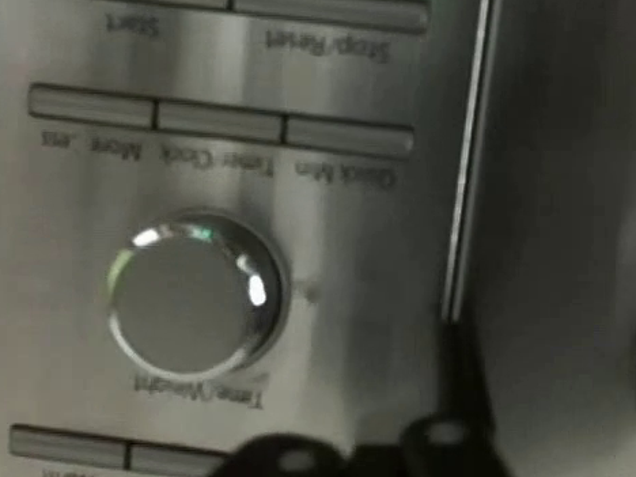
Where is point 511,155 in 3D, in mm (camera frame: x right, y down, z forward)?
(34, -14, 172)

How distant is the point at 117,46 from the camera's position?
0.583 feet

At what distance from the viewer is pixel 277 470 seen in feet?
0.379

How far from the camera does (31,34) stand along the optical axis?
0.179 m

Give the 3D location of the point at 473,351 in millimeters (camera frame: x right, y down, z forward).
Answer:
(24, 17, 152)

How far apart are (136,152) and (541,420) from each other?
8.7 centimetres

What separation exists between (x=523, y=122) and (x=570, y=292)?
0.031m

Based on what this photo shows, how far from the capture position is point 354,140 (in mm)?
174

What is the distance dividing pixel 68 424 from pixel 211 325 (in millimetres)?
38

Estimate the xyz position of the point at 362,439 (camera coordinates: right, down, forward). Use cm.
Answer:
(0.8, 3.7, 18.0)

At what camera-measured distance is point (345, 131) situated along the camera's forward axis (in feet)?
0.572

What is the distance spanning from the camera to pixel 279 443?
120 mm

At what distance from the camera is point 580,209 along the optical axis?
6.78 inches

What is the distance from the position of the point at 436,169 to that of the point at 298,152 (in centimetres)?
2.4

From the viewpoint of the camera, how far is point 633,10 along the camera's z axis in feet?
0.549

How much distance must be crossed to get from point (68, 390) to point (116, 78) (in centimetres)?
5.8

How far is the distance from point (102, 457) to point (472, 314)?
0.073 metres

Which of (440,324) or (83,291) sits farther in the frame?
(83,291)

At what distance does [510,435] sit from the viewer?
178 millimetres
